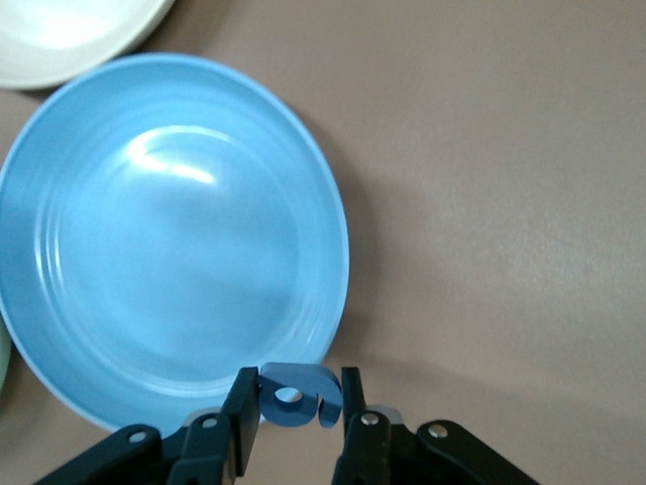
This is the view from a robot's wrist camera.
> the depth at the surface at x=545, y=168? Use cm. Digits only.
19
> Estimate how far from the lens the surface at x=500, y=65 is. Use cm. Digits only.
19
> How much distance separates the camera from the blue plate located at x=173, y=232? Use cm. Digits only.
22
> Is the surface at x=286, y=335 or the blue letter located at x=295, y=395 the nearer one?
blue letter located at x=295, y=395
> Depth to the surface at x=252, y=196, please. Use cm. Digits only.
21
